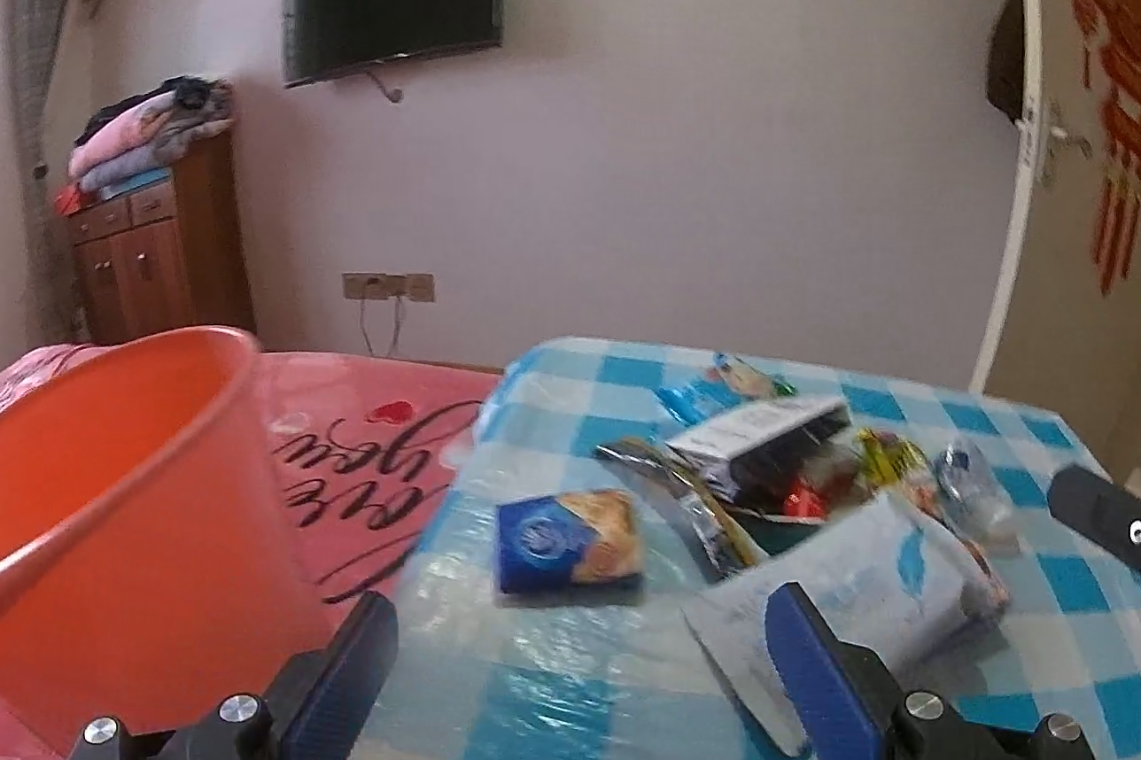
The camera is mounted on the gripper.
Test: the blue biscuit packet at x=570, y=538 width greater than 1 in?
Yep

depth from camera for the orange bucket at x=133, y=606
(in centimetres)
12

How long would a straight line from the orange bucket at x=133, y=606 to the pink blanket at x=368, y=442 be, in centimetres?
46

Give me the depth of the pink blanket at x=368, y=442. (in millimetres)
569

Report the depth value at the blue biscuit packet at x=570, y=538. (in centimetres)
27

